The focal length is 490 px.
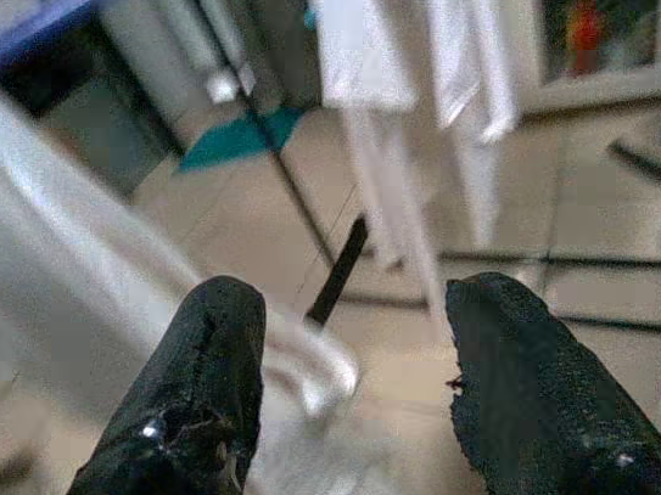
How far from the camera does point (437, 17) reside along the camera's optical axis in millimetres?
500

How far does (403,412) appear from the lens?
858mm

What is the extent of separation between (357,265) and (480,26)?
28.63 inches

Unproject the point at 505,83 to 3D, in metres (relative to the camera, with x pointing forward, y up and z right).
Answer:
(0.527, 0.174, 0.186)

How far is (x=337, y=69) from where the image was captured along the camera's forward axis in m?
0.569

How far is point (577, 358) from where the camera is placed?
67 millimetres

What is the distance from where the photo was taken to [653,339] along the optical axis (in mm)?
805

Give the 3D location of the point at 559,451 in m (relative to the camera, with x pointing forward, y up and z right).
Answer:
(0.060, -0.025, 0.028)

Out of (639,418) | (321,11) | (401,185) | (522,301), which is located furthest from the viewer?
(401,185)

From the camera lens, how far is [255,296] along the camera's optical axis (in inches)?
4.11

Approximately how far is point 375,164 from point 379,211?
0.113 m

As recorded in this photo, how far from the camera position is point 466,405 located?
0.277ft

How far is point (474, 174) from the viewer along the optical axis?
0.663 m

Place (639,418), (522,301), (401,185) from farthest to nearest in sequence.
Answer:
1. (401,185)
2. (522,301)
3. (639,418)

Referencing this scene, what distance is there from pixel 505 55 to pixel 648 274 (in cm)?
58.1

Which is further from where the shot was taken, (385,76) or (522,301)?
(385,76)

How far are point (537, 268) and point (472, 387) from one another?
0.953m

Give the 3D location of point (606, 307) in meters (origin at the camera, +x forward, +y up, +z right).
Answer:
(0.861, -0.105, 0.483)

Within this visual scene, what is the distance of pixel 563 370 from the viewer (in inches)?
2.57

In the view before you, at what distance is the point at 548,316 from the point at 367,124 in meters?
0.796

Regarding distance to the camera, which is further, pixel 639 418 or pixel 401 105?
pixel 401 105

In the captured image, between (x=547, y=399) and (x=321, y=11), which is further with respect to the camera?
(x=321, y=11)

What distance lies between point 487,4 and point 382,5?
0.109 metres
